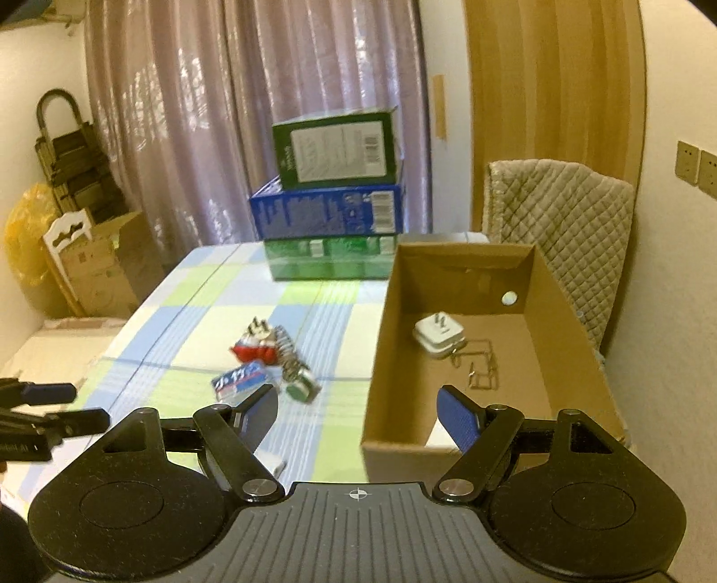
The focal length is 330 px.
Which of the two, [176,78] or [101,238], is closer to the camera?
[101,238]

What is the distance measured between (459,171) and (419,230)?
82.3 centimetres

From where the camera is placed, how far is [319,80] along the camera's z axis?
1243mm

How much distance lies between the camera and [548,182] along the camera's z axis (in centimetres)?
63.2

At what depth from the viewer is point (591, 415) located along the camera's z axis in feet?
0.82

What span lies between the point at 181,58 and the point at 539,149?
1646mm

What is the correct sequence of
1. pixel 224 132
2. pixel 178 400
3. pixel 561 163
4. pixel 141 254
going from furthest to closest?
pixel 224 132 > pixel 141 254 > pixel 561 163 > pixel 178 400

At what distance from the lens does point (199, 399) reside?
446 mm

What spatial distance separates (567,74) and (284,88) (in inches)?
47.94

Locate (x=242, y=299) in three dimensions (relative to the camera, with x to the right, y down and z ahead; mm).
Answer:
(-231, -21, 646)

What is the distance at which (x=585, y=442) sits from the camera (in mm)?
70

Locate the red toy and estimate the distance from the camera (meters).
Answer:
[253,352], 0.473 meters

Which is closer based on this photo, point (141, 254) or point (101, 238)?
point (101, 238)

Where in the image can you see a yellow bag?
(27, 215)

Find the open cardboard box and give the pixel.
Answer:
(381, 359)

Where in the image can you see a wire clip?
(482, 363)

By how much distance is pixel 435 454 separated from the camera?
0.21 meters

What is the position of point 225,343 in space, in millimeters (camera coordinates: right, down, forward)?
(-227, 57, 544)

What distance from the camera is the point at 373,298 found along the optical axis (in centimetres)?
60.4

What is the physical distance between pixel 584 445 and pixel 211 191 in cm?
187.5

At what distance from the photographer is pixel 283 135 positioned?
500 mm

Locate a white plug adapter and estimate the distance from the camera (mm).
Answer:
(439, 333), 464 mm
